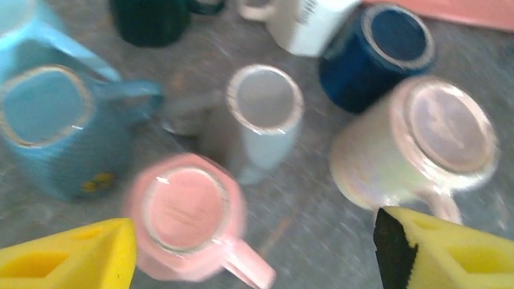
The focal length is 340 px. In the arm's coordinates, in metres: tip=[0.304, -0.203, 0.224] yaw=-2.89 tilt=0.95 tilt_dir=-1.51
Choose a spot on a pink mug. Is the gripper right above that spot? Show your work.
Pink mug: pixel (187, 224)
Spot straight below the gripper: (210, 248)
Offset right in the image ≈ -0.013 m
Offset up in the image ≈ 0.011 m
Image right, in the arm's axes = (cos(yaw), sin(yaw)) = (cos(-2.89), sin(-2.89)) = (-0.969, -0.249)
Image up, in the arm's axes = (-sin(yaw), cos(yaw)) = (0.249, -0.969)
Move = offset right × image right + offset up × image up = -0.013 × (-0.969, -0.249) + 0.011 × (0.249, -0.969) = (0.015, -0.007) m
New position = tip + move = (0.304, -0.203) + (0.015, -0.007) = (0.319, -0.210) m
Length of the move = √(0.015² + (-0.007)²) = 0.017 m
Lined up (within 0.02 m)? 0.017 < 0.02, so yes
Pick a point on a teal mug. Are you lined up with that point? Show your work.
Teal mug: pixel (50, 128)
Spot straight below the gripper: (210, 248)
Offset right in the image ≈ -0.095 m
Offset up in the image ≈ 0.063 m
Image right, in the arm's axes = (cos(yaw), sin(yaw)) = (cos(-2.89), sin(-2.89)) = (-0.969, -0.249)
Image up, in the arm's axes = (-sin(yaw), cos(yaw)) = (0.249, -0.969)
Move = offset right × image right + offset up × image up = -0.095 × (-0.969, -0.249) + 0.063 × (0.249, -0.969) = (0.108, -0.037) m
New position = tip + move = (0.304, -0.203) + (0.108, -0.037) = (0.412, -0.240) m
Length of the move = √(0.108² + (-0.037)²) = 0.114 m
Lined up (within 0.02 m)? 0.114 ≥ 0.02, so no
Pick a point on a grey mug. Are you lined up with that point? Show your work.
Grey mug: pixel (259, 111)
Spot straight below the gripper: (210, 248)
Offset right in the image ≈ 0.029 m
Offset up in the image ≈ 0.086 m
Image right, in the arm's axes = (cos(yaw), sin(yaw)) = (cos(-2.89), sin(-2.89)) = (-0.969, -0.249)
Image up, in the arm's axes = (-sin(yaw), cos(yaw)) = (0.249, -0.969)
Move = offset right × image right + offset up × image up = 0.029 × (-0.969, -0.249) + 0.086 × (0.249, -0.969) = (-0.007, -0.091) m
New position = tip + move = (0.304, -0.203) + (-0.007, -0.091) = (0.297, -0.294) m
Length of the move = √((-0.007)² + (-0.091)²) = 0.091 m
Lined up (within 0.02 m)? 0.091 ≥ 0.02, so no
